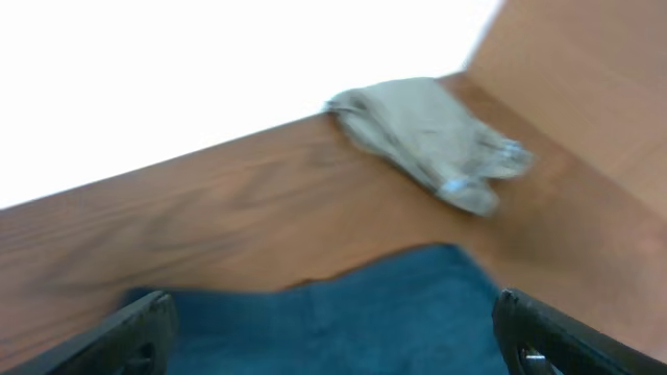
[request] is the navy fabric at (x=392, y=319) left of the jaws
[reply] no
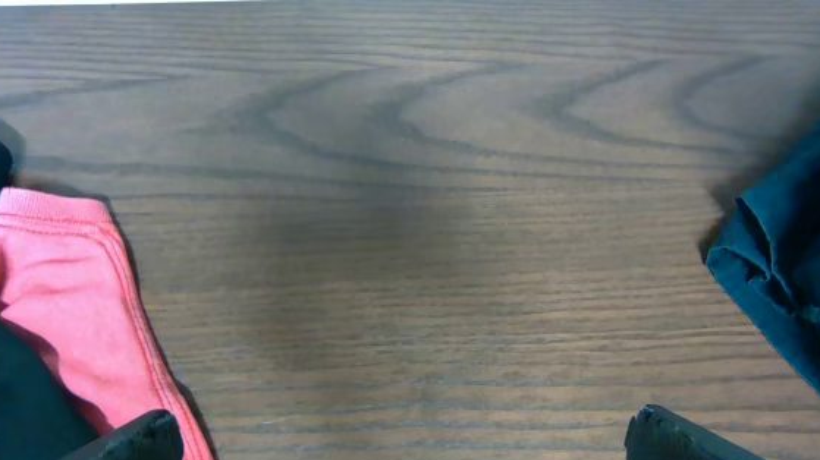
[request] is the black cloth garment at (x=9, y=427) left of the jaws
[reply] yes
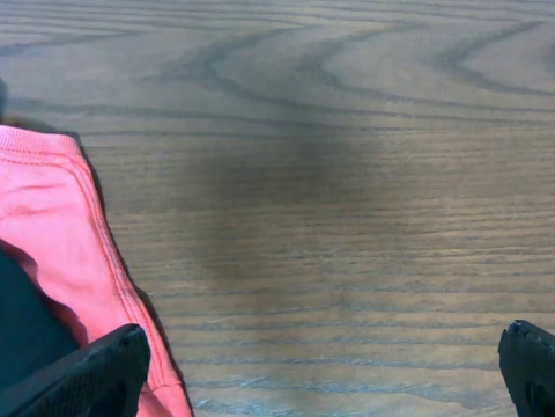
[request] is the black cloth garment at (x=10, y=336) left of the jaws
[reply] yes
